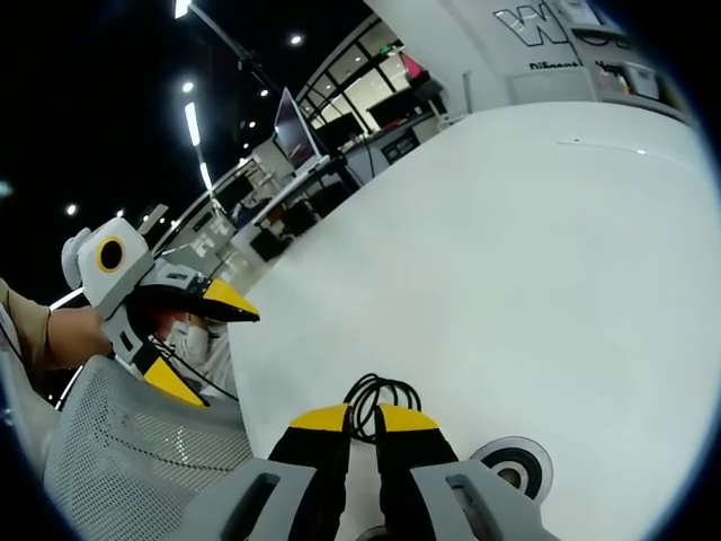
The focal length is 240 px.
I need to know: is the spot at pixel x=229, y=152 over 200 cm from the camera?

yes

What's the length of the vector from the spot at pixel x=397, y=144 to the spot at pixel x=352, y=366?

~205.2 cm

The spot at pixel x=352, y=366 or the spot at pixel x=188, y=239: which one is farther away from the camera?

I think the spot at pixel x=188, y=239.

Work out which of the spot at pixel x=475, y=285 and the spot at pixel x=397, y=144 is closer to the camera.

That's the spot at pixel x=475, y=285.

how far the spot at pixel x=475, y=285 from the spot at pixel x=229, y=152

474.6 cm

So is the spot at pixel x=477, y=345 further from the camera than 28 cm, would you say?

no

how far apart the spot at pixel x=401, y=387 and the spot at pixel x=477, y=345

Around 5.4 cm.

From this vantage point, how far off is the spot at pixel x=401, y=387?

Depth: 14.1 cm.

